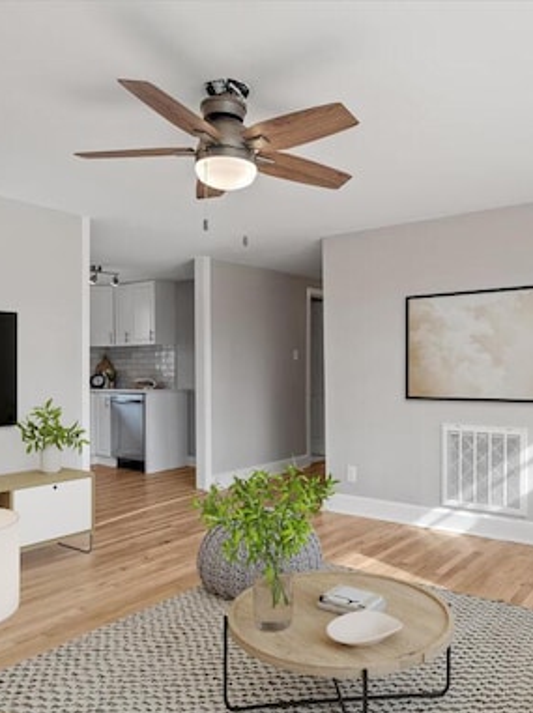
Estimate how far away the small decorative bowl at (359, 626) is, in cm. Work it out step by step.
Edge pixels: (326, 635), (400, 621)
True size ≈ 24.6 cm
Size in the image = sqrt((400 - 326)^2 + (635 - 621)^2) = 75 px
Focal length ≈ 590 px
Distance from the camera = focal length * true size / size in the image = 590 * 24.6 / 75 = 193.5 cm
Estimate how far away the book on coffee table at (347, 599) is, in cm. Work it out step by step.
Edge pixels: (317, 601), (385, 601)
True size ≈ 24.3 cm
Size in the image = 385 - 317 = 68 px
Distance from the camera = focal length * true size / size in the image = 590 * 24.3 / 68 = 210.8 cm
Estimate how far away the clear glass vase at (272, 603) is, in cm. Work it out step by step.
Edge pixels: (274, 576), (274, 632)
True size ≈ 18.6 cm
Size in the image = 632 - 576 = 56 px
Distance from the camera = focal length * true size / size in the image = 590 * 18.6 / 56 = 196.0 cm
